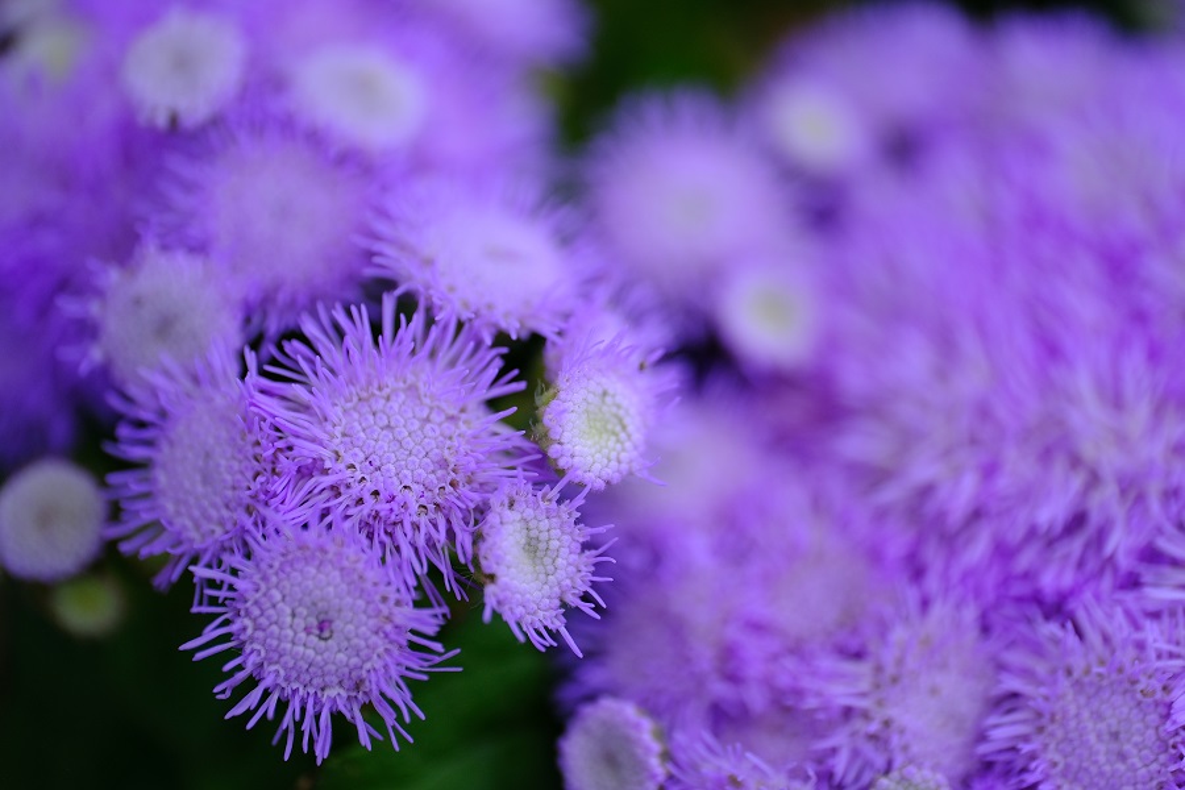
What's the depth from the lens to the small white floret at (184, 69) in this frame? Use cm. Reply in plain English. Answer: The small white floret at (184, 69) sits 7.1 centimetres from the camera.
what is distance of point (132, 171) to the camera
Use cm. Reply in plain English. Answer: Looking through the camera, point (132, 171) is about 7.5 centimetres away.
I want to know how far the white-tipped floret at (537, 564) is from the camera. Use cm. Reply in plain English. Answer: The white-tipped floret at (537, 564) lies at roughly 5.8 centimetres from the camera.
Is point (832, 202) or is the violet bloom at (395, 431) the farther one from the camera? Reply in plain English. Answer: Of point (832, 202) and the violet bloom at (395, 431), the one with the larger depth is point (832, 202).
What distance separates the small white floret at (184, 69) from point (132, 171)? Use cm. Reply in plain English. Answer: The distance from the small white floret at (184, 69) to point (132, 171) is 0.7 centimetres.
